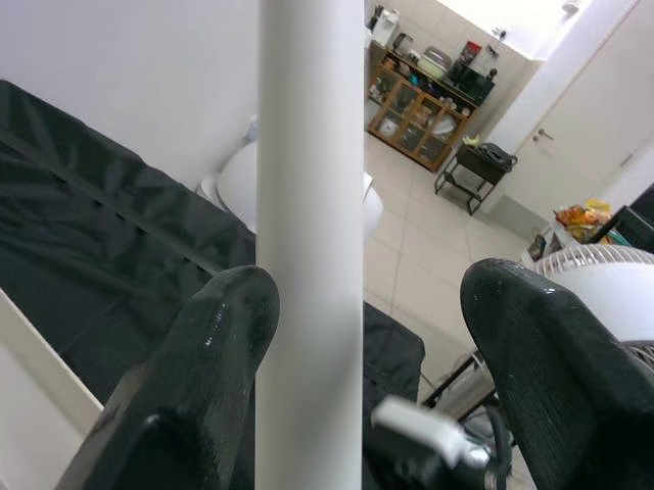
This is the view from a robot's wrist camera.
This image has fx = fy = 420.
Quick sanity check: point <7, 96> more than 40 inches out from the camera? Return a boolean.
false
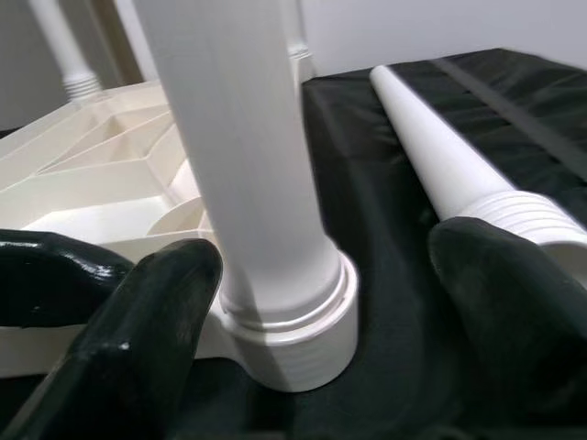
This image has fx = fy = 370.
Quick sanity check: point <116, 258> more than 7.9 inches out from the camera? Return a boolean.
false
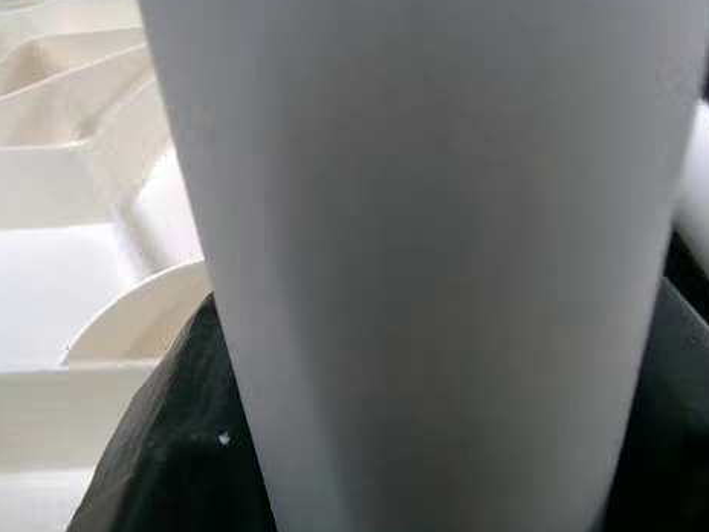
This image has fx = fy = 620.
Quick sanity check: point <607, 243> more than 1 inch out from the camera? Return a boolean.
true
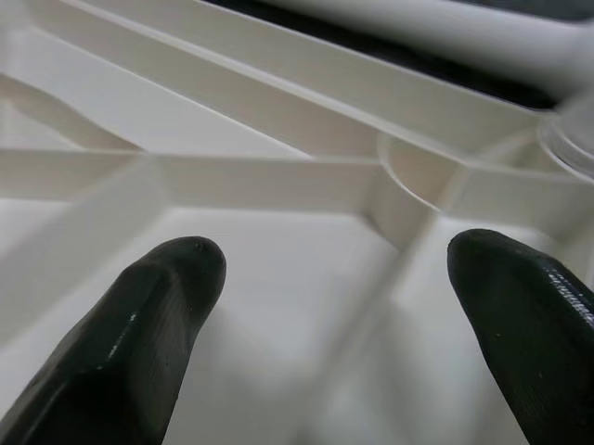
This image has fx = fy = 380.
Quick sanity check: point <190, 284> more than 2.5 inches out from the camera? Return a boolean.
true
